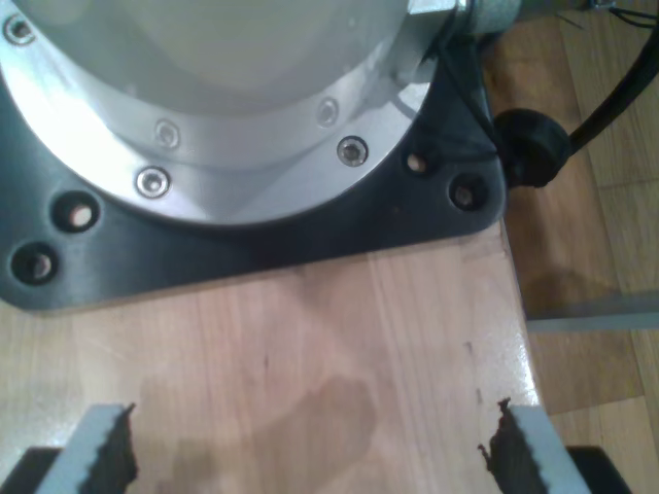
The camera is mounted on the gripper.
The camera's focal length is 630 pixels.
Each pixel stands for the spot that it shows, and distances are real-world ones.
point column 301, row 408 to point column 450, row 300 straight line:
54 millimetres.
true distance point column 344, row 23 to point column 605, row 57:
1137 millimetres.
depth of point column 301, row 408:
178 millimetres.
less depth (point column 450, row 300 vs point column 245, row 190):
Point column 245, row 190.
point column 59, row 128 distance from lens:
160 millimetres.
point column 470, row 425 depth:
183 millimetres.
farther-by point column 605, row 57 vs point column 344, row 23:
994 millimetres.
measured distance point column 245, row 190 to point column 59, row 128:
52 millimetres.
